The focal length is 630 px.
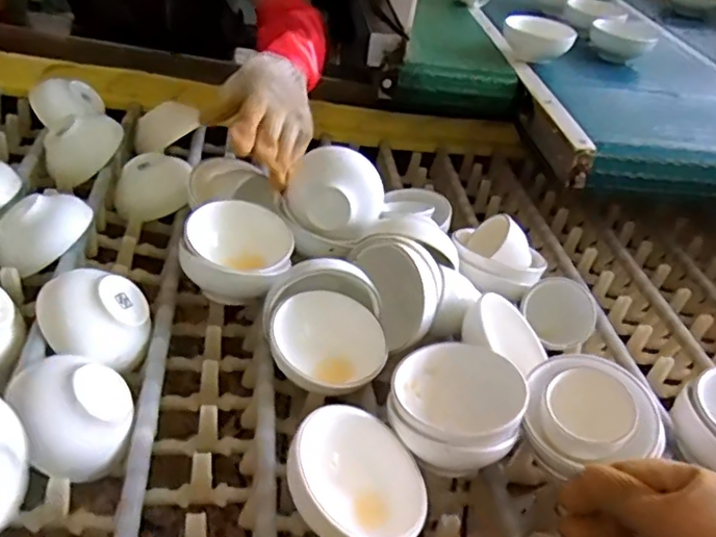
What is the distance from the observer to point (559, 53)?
1.030 m

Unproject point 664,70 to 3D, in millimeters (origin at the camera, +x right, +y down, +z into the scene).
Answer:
(511, -330, 1063)

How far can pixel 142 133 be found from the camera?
0.918 metres

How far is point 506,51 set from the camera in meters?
1.076

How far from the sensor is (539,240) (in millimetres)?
917

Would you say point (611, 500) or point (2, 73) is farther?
point (2, 73)

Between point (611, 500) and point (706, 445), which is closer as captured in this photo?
point (611, 500)

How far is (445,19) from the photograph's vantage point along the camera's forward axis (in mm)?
1245

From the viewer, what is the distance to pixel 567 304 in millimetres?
702

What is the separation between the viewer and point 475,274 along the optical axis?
708 mm

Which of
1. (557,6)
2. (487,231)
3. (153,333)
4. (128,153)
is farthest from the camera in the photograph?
(557,6)

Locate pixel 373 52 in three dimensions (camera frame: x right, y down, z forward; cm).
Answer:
(2.3, -32.3, 95.5)

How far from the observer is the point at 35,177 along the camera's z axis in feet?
2.776

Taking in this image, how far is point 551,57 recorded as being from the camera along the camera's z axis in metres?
1.036

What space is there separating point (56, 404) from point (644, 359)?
66.3 cm

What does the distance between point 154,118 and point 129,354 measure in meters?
0.444

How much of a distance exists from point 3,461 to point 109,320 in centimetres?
21.4

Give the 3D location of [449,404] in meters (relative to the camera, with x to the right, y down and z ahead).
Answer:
(0.084, 0.125, 0.583)

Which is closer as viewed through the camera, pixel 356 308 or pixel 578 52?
pixel 356 308

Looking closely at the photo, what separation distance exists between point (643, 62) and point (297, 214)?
2.313 ft

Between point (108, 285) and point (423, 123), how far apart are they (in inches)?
26.99

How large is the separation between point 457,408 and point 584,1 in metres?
0.967

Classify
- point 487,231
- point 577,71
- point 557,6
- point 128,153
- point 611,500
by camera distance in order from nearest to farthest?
point 611,500 → point 487,231 → point 128,153 → point 577,71 → point 557,6
